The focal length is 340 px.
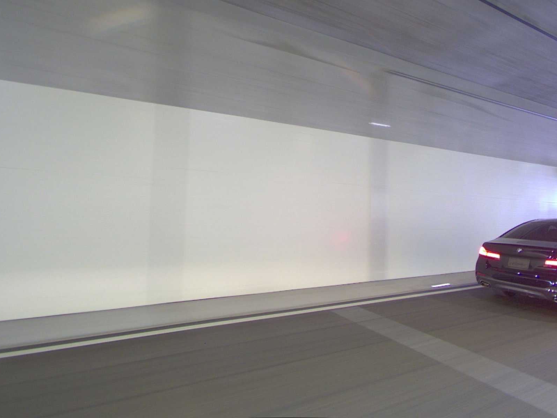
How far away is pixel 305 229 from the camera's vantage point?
6.60 metres

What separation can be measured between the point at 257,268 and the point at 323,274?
145 centimetres

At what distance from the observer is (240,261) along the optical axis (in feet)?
19.7

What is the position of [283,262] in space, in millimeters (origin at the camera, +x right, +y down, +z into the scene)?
(105, 962, 6367)

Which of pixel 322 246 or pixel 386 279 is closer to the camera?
pixel 322 246

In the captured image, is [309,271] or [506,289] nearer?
[506,289]

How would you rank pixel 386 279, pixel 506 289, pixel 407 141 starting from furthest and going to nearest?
1. pixel 407 141
2. pixel 386 279
3. pixel 506 289

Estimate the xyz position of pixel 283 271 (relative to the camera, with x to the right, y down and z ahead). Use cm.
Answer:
(10, 112, 636)

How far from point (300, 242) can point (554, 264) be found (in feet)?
12.7

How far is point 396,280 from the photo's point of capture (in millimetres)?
7425

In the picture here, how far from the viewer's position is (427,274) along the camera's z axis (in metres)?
8.13

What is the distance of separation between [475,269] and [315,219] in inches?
113

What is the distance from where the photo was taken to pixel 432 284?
6.90m

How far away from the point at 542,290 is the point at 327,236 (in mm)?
3598

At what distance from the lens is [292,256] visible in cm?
648

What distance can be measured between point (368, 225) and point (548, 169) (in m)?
7.92

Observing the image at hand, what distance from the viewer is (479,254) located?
505 cm

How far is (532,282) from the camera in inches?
173

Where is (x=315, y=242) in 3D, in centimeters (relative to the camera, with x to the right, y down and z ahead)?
(73, 63, 669)

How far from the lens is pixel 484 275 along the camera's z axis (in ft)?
16.1

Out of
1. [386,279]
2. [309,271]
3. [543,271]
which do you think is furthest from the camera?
[386,279]

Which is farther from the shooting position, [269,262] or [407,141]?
[407,141]

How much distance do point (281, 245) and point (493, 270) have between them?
3.42 metres
